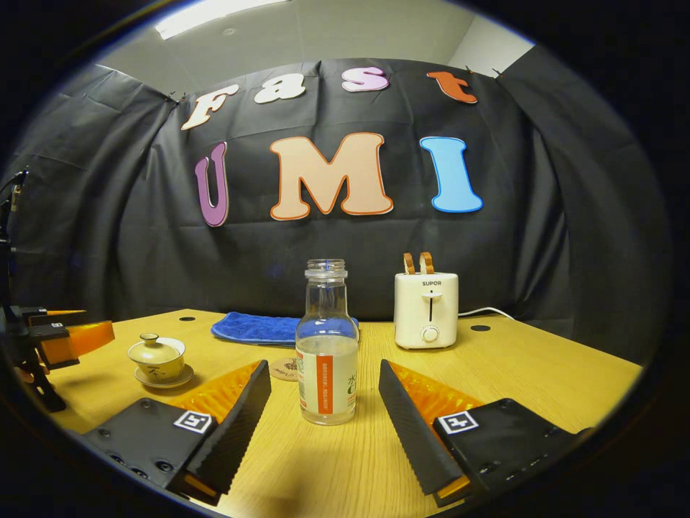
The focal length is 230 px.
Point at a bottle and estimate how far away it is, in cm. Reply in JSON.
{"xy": [327, 329], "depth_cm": 18.9}
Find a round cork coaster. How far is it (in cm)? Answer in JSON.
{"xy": [282, 367], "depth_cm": 32.8}
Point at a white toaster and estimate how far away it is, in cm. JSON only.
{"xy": [426, 299], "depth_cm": 37.6}
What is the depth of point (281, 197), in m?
0.665
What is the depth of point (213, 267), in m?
0.725
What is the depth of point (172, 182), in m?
0.761
